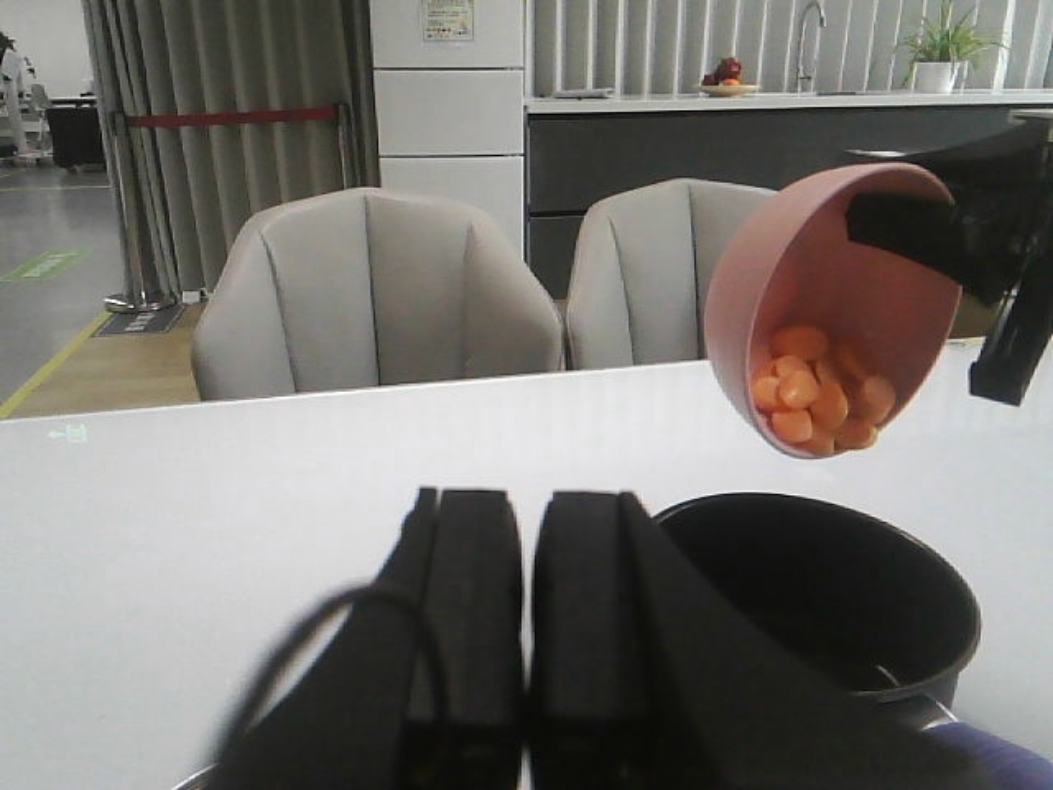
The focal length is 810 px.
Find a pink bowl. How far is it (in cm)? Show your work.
Position in the image: (853, 297)
Opposite edges: (705, 323), (959, 299)
Size in the image = sqrt((959 - 705)**2 + (323 - 299)**2) = 255 px
Physical size ~ 11.8 cm
Depth = focal length * physical size / size in the image = 810 * 11.8 / 255 = 37.5 cm
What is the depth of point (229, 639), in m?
0.50
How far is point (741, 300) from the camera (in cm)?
33.3
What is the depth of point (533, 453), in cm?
73.2
